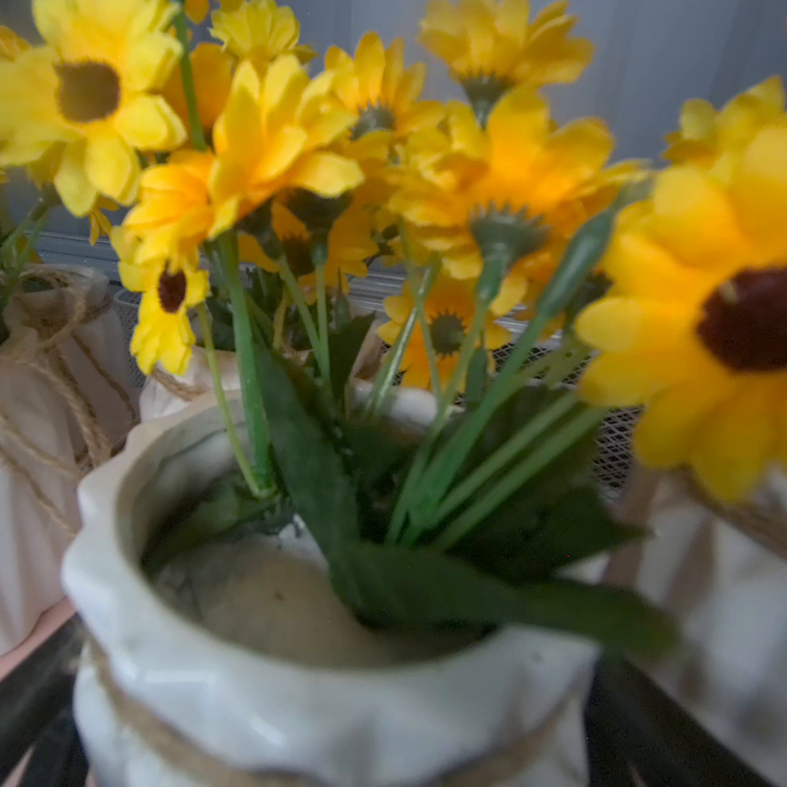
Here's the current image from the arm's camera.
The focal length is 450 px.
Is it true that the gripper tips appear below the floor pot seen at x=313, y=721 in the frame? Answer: No
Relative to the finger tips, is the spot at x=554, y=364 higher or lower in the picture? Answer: Higher
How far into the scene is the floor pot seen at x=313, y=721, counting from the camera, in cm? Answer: About 5.1 centimetres
